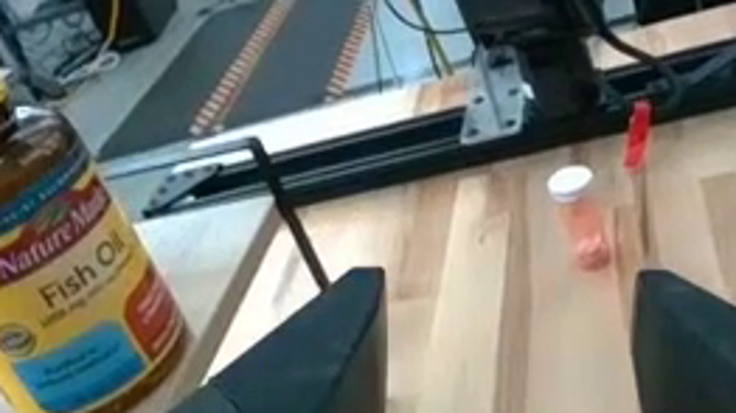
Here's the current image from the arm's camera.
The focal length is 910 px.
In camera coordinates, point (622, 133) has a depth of 26 in.
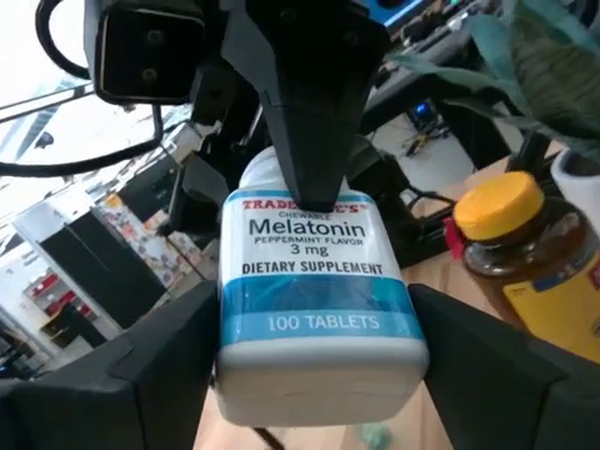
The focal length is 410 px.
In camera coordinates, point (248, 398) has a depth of 4 in.
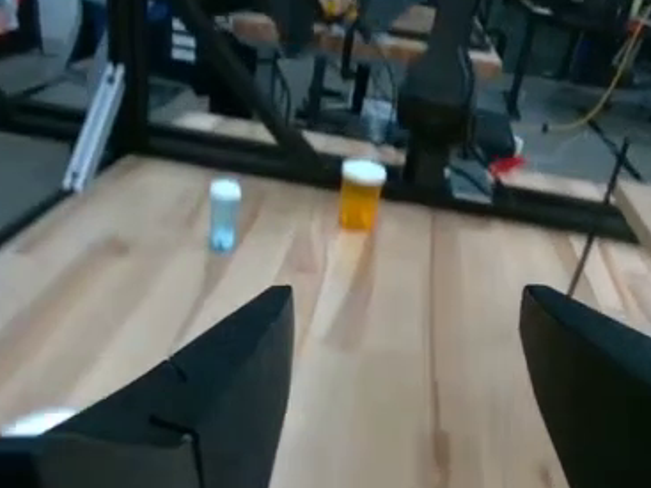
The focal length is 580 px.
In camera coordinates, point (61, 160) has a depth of 29 in.
